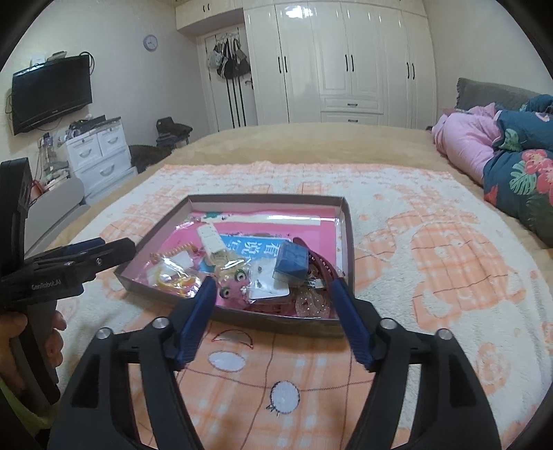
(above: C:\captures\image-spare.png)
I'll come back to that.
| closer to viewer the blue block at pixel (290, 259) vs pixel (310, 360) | Pixel (310, 360) |
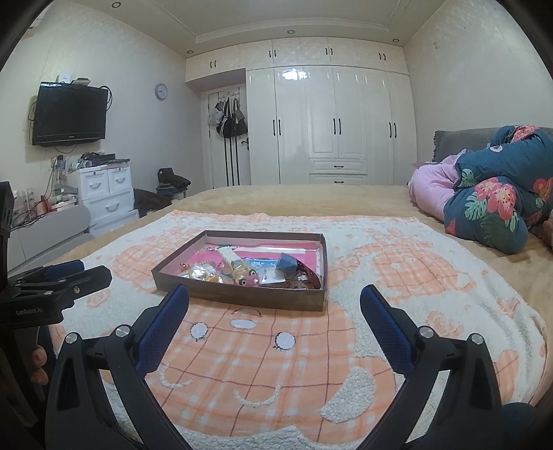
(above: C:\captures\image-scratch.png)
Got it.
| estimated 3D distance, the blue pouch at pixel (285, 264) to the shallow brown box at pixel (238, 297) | 9.1 centimeters |
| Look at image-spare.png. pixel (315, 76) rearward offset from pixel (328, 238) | 172.2 centimeters |
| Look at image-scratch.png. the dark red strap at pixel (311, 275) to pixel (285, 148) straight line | 264.0 centimeters |
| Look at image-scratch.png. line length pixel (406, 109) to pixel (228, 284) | 324.2 centimeters |
